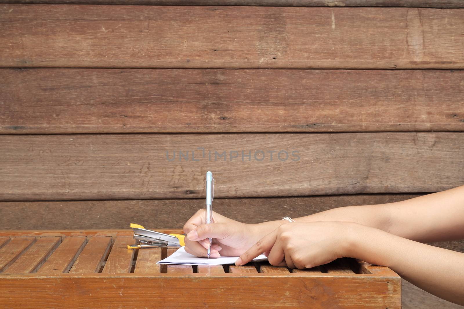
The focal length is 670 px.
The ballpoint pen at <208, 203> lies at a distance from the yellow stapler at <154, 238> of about 0.16 m.
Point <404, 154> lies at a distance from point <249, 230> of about 0.53 m.
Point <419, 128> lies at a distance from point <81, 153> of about 0.74 m.
